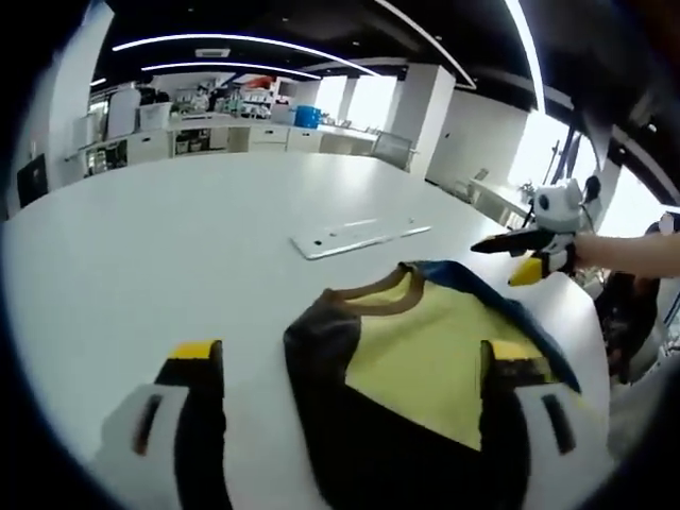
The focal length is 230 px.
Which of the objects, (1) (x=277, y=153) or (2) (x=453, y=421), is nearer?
(2) (x=453, y=421)

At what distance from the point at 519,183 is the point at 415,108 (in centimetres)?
257.7

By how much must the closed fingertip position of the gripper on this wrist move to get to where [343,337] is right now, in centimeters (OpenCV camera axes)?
(-0.2, 2.3, 5.1)

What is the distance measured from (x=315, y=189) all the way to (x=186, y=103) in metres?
5.809

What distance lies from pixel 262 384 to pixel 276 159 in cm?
67.1

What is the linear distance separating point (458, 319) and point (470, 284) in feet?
0.268

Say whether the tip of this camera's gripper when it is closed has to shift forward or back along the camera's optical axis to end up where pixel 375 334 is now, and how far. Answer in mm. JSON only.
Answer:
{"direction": "forward", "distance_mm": 63}

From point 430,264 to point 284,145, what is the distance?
209.3cm

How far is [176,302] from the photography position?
163 millimetres

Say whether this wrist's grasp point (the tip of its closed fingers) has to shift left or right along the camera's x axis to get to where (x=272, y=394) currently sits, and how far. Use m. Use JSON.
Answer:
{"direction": "left", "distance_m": 0.052}

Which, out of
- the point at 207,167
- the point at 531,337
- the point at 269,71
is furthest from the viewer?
the point at 269,71

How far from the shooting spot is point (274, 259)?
0.256 meters

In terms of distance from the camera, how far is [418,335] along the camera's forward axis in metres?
0.199

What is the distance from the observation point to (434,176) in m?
4.767

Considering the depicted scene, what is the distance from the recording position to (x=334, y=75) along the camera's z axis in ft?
17.239

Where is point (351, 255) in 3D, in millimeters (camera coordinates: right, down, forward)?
(2, 9, 302)

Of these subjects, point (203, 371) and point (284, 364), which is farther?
point (284, 364)

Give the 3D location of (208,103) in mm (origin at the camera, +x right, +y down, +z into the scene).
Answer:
(-3355, -3459, 3693)

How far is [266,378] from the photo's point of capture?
138 millimetres

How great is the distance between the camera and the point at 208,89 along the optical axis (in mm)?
3573

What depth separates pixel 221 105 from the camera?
12.706ft

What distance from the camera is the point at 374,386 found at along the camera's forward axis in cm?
14.8

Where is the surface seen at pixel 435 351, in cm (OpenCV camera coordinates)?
(8.2, 9.8, 18.6)

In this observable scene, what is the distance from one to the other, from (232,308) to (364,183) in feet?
1.719

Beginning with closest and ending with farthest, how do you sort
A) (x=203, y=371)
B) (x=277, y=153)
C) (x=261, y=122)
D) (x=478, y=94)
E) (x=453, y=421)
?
(x=203, y=371) < (x=453, y=421) < (x=277, y=153) < (x=261, y=122) < (x=478, y=94)

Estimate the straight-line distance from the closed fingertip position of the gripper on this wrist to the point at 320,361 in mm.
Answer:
47

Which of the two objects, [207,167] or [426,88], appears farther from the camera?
[426,88]
